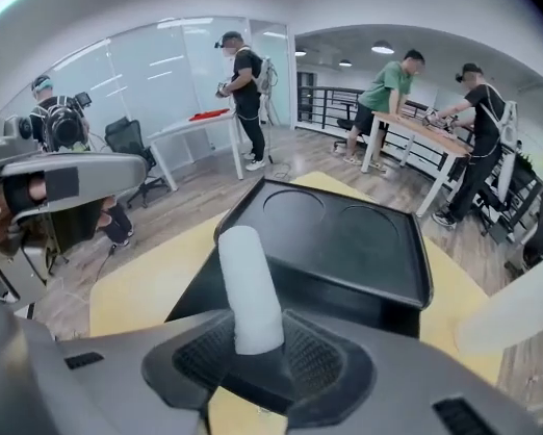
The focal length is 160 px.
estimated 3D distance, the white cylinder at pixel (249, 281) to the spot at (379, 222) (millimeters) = 184
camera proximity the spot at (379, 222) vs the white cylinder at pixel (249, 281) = white cylinder at pixel (249, 281)
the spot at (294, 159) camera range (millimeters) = 2305
